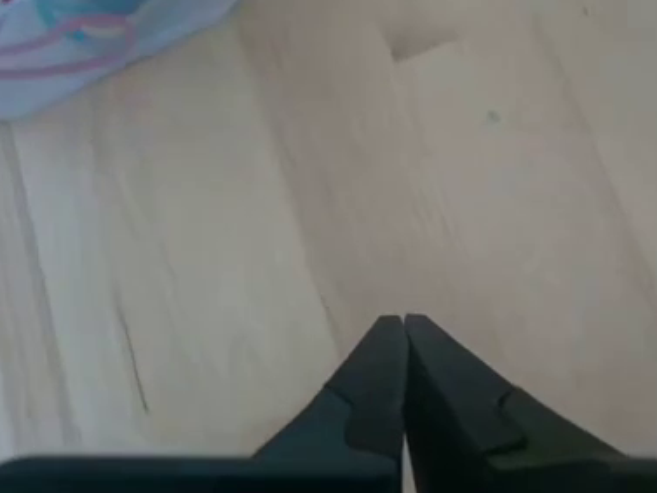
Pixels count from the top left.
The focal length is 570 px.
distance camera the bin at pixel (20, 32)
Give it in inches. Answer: 6.8 in
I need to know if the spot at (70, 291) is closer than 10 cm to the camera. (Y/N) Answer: N
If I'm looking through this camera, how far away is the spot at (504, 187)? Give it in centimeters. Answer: 17.1 cm
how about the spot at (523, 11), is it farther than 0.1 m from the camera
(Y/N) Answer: Y
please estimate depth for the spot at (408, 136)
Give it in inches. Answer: 7.1 in
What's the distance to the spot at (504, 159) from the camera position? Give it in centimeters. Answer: 17.2 cm
